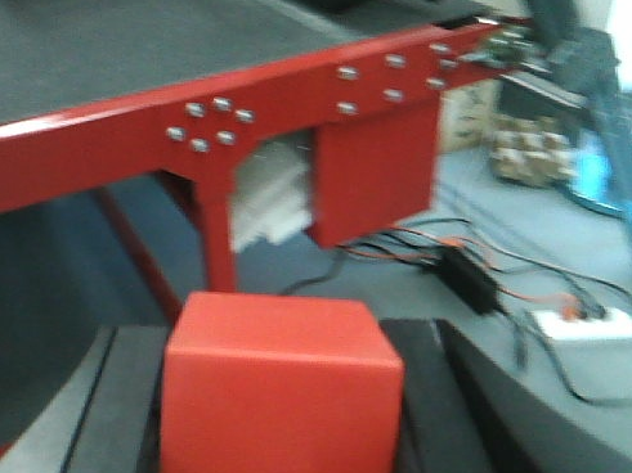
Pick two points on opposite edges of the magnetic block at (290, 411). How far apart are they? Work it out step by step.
True size ≈ 3.5 cm
Endpoints: (161, 405), (400, 417)
Size in pixels = √((400 − 161)² + (417 − 405)²) = 239 px
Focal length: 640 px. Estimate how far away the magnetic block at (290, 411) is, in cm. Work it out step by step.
Distance = focal length × true size / size in pixels = 640 × 3.5 / 239 = 9.4 cm
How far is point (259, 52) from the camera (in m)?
0.899
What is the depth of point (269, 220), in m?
0.954
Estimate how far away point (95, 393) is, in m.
0.092
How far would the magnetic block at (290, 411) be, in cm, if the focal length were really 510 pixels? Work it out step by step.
Distance = focal length × true size / size in pixels = 510 × 3.5 / 239 = 7.5 cm
